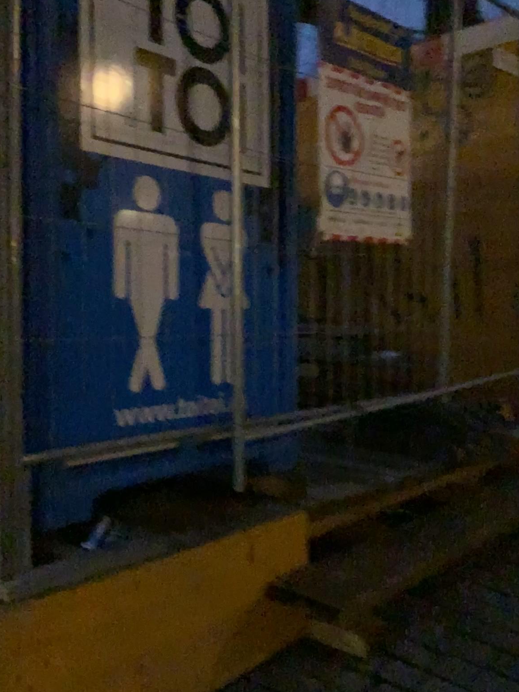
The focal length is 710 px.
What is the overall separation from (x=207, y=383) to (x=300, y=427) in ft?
1.40

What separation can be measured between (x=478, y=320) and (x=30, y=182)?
2804 millimetres

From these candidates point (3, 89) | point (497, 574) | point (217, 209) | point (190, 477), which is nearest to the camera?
point (3, 89)

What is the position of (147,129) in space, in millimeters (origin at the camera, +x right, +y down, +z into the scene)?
(-330, -635, 2079)

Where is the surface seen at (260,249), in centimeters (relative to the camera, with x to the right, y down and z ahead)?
(0, -33, 243)

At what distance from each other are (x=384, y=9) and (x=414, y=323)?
1.95 meters

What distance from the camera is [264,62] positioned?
2440 mm

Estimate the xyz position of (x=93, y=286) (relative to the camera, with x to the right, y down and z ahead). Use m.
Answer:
(-0.46, -0.16, 1.96)

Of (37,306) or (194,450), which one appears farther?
(194,450)

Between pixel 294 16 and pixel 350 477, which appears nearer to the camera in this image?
pixel 294 16

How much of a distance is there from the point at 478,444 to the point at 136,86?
2121 millimetres

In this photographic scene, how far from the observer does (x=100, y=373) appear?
1.99 meters

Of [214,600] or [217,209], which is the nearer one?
[214,600]

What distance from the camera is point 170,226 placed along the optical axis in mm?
2153

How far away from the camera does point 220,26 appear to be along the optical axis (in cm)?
230

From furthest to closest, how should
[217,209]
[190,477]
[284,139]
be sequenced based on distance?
[190,477]
[284,139]
[217,209]

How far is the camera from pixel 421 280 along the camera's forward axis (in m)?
4.25

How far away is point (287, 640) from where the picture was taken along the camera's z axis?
237 centimetres

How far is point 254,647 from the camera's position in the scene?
7.39 feet

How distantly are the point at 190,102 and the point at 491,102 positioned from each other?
224 centimetres

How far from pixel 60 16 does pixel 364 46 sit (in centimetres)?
128

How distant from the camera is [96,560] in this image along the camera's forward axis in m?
1.85

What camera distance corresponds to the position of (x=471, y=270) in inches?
156
